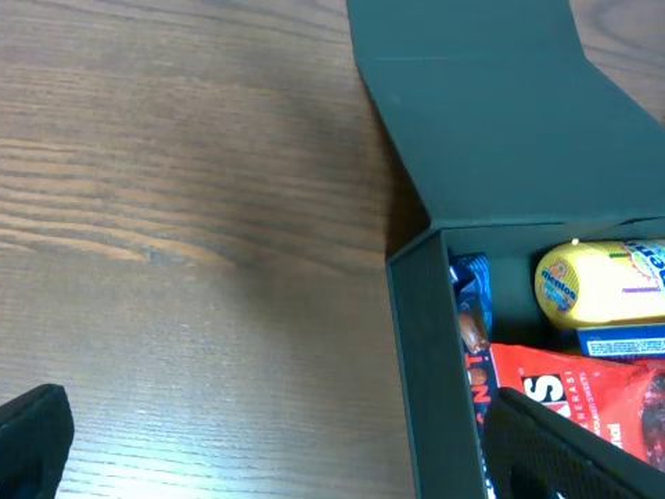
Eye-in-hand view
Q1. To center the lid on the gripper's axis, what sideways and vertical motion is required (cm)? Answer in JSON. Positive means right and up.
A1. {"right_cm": 16.9, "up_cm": 0.4}

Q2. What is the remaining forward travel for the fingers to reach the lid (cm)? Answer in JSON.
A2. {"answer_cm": 22.1}

